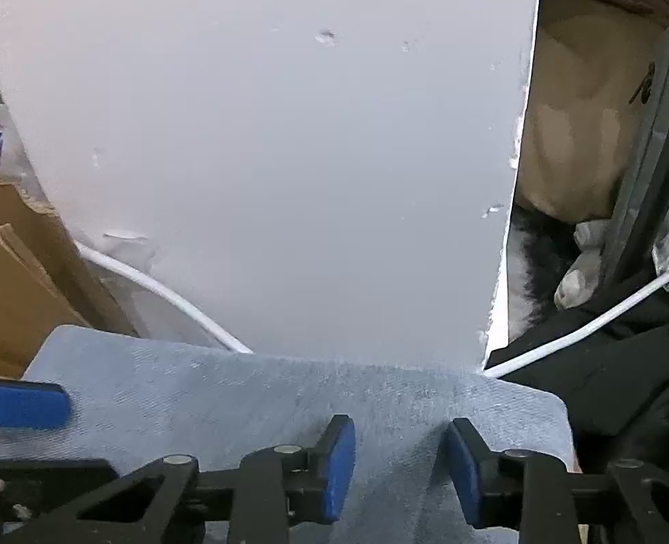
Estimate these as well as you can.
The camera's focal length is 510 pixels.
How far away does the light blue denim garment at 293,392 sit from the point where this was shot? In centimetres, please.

15.7 cm.

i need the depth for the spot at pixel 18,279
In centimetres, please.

Somewhere near 23.1 cm.

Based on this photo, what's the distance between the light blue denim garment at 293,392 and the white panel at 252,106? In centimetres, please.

It comes to 10.0 cm.

